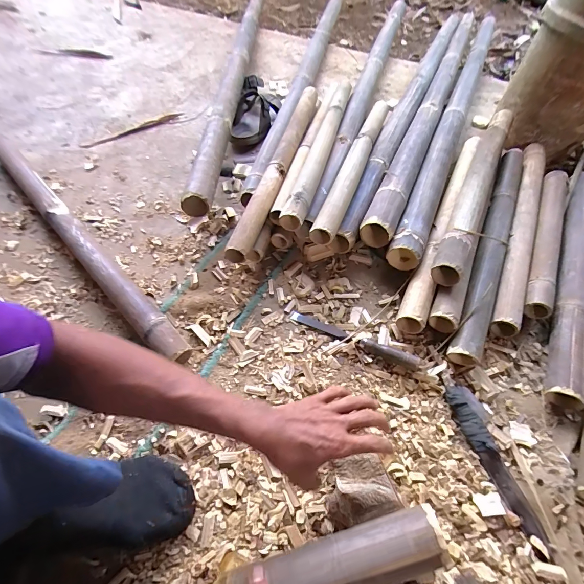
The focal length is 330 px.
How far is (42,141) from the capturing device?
0.85 m

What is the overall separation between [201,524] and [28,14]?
174.1 centimetres

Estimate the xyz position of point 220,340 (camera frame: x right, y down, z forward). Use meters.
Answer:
(-0.132, 0.089, 0.601)

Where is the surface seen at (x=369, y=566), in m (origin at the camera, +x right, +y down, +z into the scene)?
(0.083, 0.293, 0.347)

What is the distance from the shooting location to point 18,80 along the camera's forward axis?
98.1cm

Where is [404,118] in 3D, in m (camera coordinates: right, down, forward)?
(0.319, -0.491, 0.921)

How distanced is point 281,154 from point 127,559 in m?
0.77

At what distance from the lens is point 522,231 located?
72.2cm

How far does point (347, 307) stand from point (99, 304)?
48.5 cm

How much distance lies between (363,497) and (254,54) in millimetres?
1356

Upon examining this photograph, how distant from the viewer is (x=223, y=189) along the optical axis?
813 mm

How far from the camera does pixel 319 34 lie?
1.22m

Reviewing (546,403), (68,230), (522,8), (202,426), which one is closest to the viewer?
(202,426)

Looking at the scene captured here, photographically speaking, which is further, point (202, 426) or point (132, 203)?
point (132, 203)

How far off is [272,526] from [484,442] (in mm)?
353

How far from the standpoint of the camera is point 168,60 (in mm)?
1080

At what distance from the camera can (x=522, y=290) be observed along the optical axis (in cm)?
64.0

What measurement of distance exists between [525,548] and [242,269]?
642 mm

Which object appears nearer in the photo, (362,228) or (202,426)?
(202,426)

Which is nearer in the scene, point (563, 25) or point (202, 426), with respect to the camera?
point (202, 426)

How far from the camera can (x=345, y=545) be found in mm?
365

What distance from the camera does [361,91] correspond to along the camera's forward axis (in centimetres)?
97.5

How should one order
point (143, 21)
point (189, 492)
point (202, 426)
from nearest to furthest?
point (202, 426) < point (189, 492) < point (143, 21)
